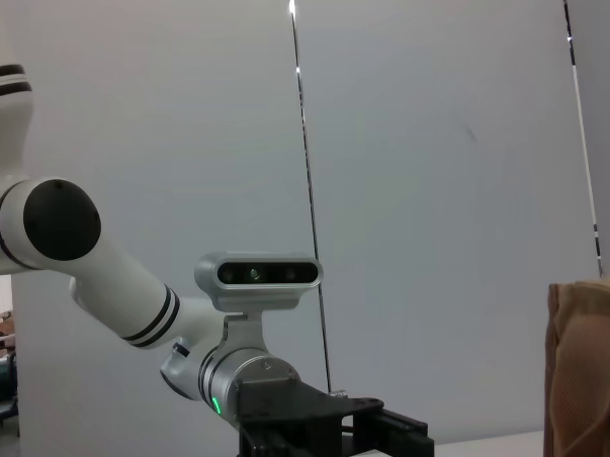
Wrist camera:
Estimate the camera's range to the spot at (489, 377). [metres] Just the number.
0.853
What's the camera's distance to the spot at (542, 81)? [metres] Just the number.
0.884
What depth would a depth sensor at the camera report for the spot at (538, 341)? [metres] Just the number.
0.860
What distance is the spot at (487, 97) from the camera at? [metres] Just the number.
0.877
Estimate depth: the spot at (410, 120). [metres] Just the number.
0.867
